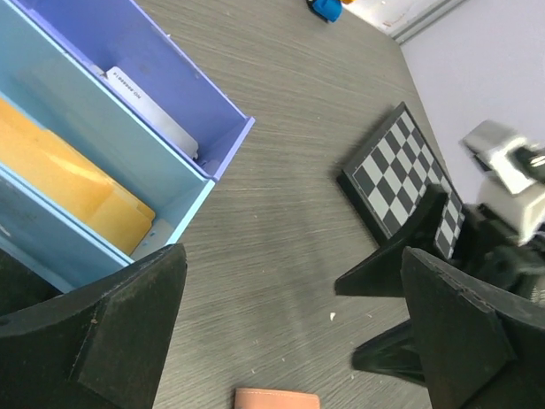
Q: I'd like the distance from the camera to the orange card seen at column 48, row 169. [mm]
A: about 234 mm
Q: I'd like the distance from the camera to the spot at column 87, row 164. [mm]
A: about 254 mm
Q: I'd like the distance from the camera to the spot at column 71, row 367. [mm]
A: about 77 mm
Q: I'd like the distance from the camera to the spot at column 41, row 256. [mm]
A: about 218 mm
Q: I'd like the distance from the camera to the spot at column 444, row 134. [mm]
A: about 819 mm
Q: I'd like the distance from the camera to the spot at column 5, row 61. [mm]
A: about 230 mm
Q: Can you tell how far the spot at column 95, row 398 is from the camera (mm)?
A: about 86 mm
